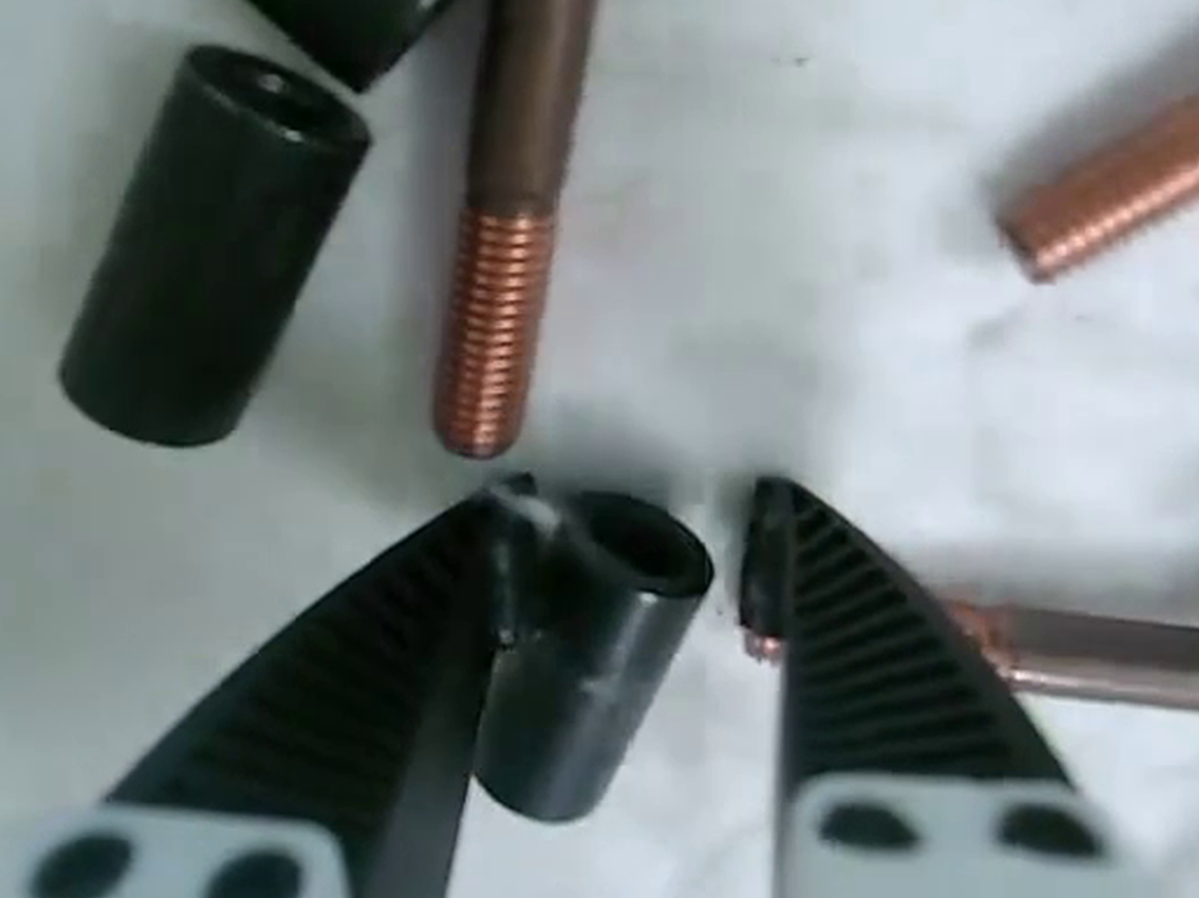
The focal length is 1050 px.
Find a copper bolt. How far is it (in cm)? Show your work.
Position in the image: (536, 124)
Opposite edges: (474, 113), (574, 132)
Span in the image = sqrt((574 - 474)^2 + (132 - 113)^2) = 102 px
True span: about 1.0 cm
Distance from the camera = focal length * true span / span in the image = 1050 * 1.0 / 102 = 10.3 cm
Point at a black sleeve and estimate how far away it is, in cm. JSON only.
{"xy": [590, 661], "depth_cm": 11.8}
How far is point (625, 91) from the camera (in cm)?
10.9
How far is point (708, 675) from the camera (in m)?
0.15
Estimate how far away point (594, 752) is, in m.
0.12
